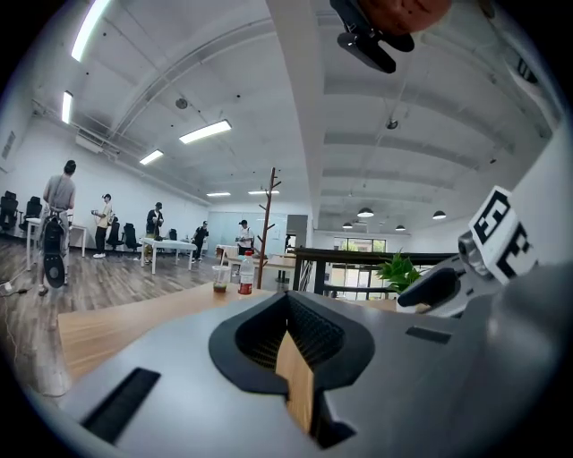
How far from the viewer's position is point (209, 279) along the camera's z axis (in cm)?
321.5

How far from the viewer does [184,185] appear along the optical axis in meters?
5.072

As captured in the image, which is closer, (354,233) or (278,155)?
(278,155)

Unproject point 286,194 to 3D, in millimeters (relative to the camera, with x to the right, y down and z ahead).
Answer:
(-2, -1534, 6167)

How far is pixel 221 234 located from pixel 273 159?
4.221 m

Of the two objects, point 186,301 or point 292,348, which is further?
point 186,301

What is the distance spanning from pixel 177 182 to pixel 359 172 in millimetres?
7261

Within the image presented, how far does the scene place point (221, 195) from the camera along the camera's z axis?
21.093 ft

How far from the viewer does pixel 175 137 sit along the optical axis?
2.842 m

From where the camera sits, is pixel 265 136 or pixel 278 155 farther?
pixel 278 155

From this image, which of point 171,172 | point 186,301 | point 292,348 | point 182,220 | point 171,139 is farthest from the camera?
point 182,220

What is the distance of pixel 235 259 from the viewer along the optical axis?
6.217ft

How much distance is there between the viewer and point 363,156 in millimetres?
3476

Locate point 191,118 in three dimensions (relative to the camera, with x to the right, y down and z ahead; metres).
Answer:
(-2.302, -2.654, 2.341)

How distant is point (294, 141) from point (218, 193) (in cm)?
450.1

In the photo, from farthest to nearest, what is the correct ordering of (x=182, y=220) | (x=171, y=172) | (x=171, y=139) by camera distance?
(x=182, y=220) > (x=171, y=172) > (x=171, y=139)

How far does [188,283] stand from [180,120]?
13.177 feet

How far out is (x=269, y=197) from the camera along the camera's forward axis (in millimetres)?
1166

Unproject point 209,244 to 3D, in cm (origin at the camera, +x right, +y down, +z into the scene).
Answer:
(-380.1, 85.0, 613.8)

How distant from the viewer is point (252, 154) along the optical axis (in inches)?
155.23

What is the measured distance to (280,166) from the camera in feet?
15.098

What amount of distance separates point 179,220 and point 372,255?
23.665 feet

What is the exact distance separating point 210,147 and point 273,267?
4.116 meters
